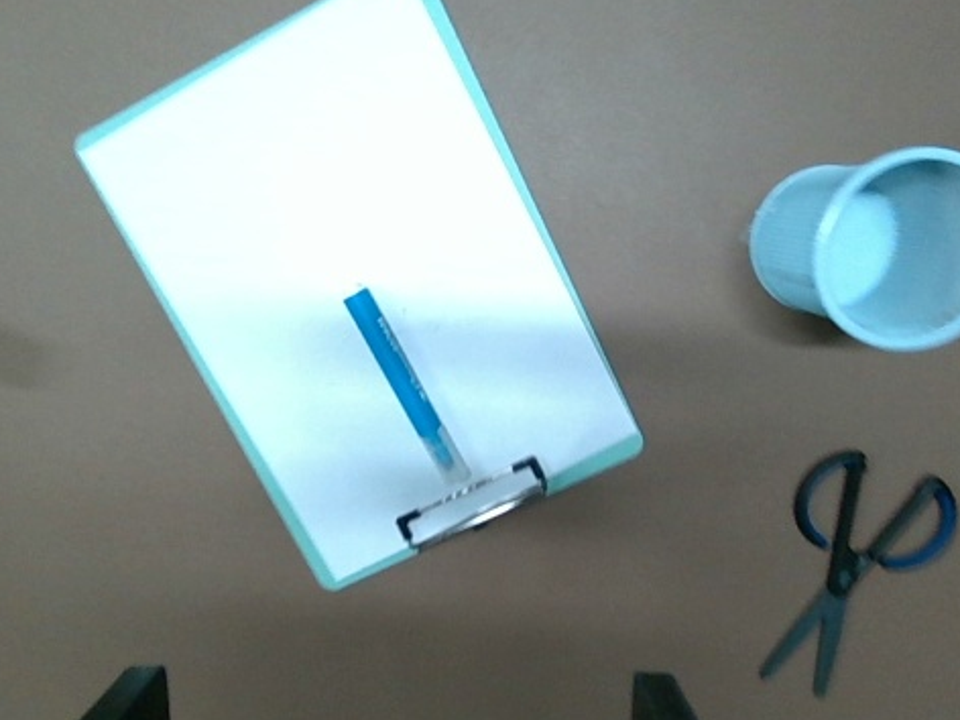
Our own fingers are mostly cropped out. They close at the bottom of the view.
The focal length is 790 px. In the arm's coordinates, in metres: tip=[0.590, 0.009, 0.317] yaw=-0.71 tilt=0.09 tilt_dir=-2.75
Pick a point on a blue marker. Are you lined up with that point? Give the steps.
Blue marker: pixel (377, 332)
Spot straight below the gripper: (458, 402)
Offset right in the picture ≈ -0.046 m
Offset up in the picture ≈ 0.045 m
Picture right, in the arm's axes = (cos(yaw), sin(yaw)) = (cos(-0.71), sin(-0.71)) = (0.758, -0.652)
Picture up, in the arm's axes = (-sin(yaw), cos(yaw)) = (0.652, 0.758)
Move = offset right × picture right + offset up × picture up = -0.046 × (0.758, -0.652) + 0.045 × (0.652, 0.758) = (-0.006, 0.064) m
Goal = tip + move = (0.590, 0.009) + (-0.006, 0.064) = (0.584, 0.073) m
Length of the move = √((-0.006)² + 0.064²) = 0.064 m
Lined up (within 0.02 m)? 0.064 ≥ 0.02, so no
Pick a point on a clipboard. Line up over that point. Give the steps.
Clipboard: pixel (330, 159)
Spot straight below the gripper: (458, 402)
Offset right in the picture ≈ -0.072 m
Offset up in the picture ≈ 0.141 m
Picture right, in the arm's axes = (cos(yaw), sin(yaw)) = (cos(-0.71), sin(-0.71)) = (0.758, -0.652)
Picture up, in the arm's axes = (-sin(yaw), cos(yaw)) = (0.652, 0.758)
Move = offset right × picture right + offset up × picture up = -0.072 × (0.758, -0.652) + 0.141 × (0.652, 0.758) = (0.037, 0.154) m
Goal = tip + move = (0.590, 0.009) + (0.037, 0.154) = (0.627, 0.163) m
Length of the move = √(0.037² + 0.154²) = 0.158 m
Lined up before the move (within 0.02 m)? 0.158 ≥ 0.02, so no
